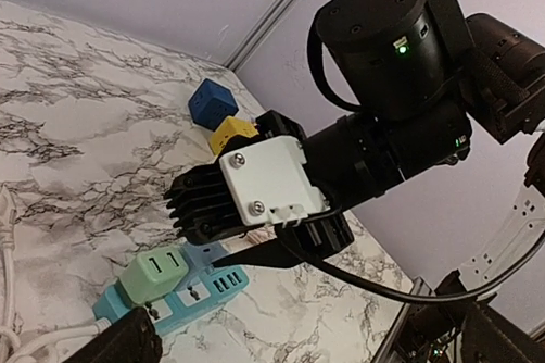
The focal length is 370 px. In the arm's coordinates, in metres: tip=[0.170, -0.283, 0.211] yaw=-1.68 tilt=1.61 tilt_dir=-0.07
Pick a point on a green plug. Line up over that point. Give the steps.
Green plug: at (154, 273)
Going straight down, the gripper lands: below the image
Error right in the image ≈ -0.024 m
Error up in the image ≈ 0.109 m
Image right, in the arm's axes = (cos(yaw), sin(yaw)) = (cos(-1.68), sin(-1.68)) = (-0.109, -0.994)
Image up, in the arm's axes = (-sin(yaw), cos(yaw)) = (0.994, -0.109)
Move = error right × image right + error up × image up = -0.024 × (-0.109, -0.994) + 0.109 × (0.994, -0.109) = (0.111, 0.012) m
Target = tip + move = (0.170, -0.283) + (0.111, 0.012) = (0.281, -0.271) m
Distance to move = √(0.111² + 0.012²) = 0.112 m
Lined up to begin with (within 0.02 m)? 0.112 ≥ 0.02, so no
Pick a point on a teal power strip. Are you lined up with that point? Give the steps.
Teal power strip: at (207, 287)
Going straight down, the gripper lands: below the image
Error right in the image ≈ 0.033 m
Error up in the image ≈ 0.171 m
Image right, in the arm's axes = (cos(yaw), sin(yaw)) = (cos(-1.68), sin(-1.68)) = (-0.109, -0.994)
Image up, in the arm's axes = (-sin(yaw), cos(yaw)) = (0.994, -0.109)
Move = error right × image right + error up × image up = 0.033 × (-0.109, -0.994) + 0.171 × (0.994, -0.109) = (0.166, -0.051) m
Target = tip + move = (0.170, -0.283) + (0.166, -0.051) = (0.336, -0.334) m
Distance to move = √(0.166² + (-0.051)²) = 0.174 m
Lined up (within 0.02 m)? 0.174 ≥ 0.02, so no
